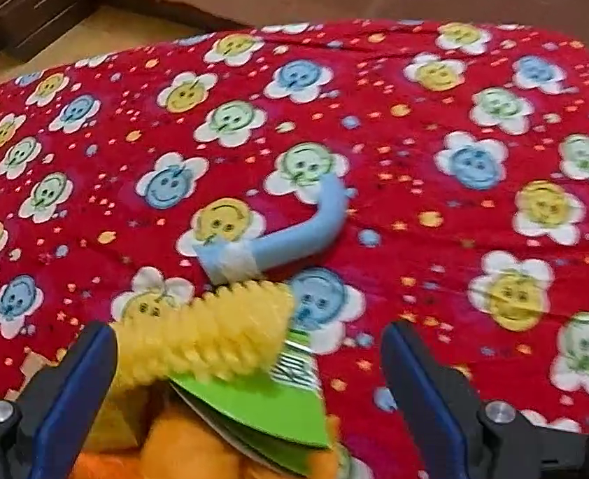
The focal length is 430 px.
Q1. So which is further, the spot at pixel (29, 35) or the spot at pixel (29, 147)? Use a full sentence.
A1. Between the spot at pixel (29, 35) and the spot at pixel (29, 147), the greater distance from the camera belongs to the spot at pixel (29, 35).

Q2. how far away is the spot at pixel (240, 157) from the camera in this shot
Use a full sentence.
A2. The spot at pixel (240, 157) appears at a camera distance of 22.7 centimeters.

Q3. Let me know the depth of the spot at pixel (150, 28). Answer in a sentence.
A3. The distance between the camera and the spot at pixel (150, 28) comes out to 133.0 centimeters.

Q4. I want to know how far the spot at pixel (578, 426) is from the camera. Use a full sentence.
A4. The scene depth at the spot at pixel (578, 426) is 13.5 centimeters.

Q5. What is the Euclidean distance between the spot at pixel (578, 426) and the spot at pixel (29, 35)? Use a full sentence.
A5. As the crow flies, the spot at pixel (578, 426) to the spot at pixel (29, 35) is 191.2 centimeters.

